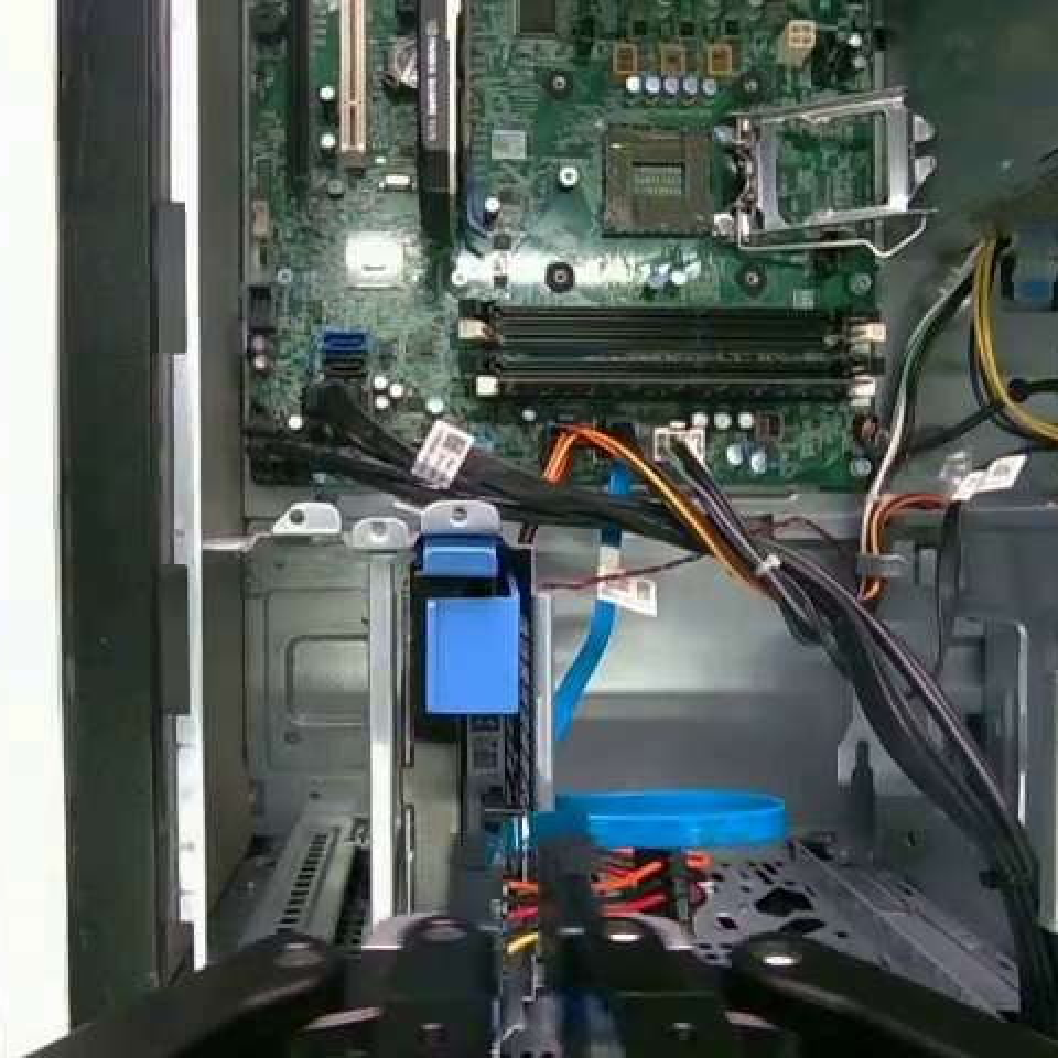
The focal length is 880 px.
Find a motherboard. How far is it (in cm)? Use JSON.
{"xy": [644, 199], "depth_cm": 33.7}
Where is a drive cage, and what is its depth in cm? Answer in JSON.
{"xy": [472, 655], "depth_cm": 19.6}
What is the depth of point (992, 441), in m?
0.35
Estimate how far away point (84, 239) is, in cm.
17.6
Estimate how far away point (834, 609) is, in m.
0.28
